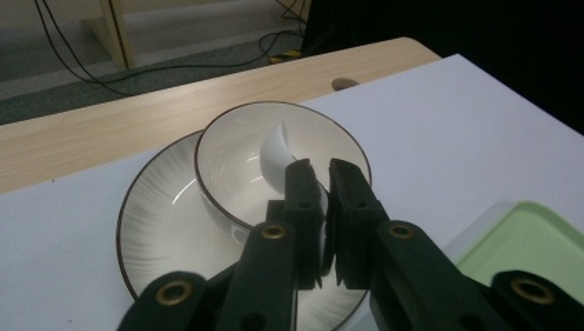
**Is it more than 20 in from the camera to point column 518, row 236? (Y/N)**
N

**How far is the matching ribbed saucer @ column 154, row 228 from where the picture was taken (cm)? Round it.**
21 cm

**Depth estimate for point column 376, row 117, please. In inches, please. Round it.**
14 in

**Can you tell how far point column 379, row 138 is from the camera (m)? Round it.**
0.33 m

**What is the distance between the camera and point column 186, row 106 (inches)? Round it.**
13 in

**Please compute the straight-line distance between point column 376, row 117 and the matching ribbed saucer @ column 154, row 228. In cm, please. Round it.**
27 cm

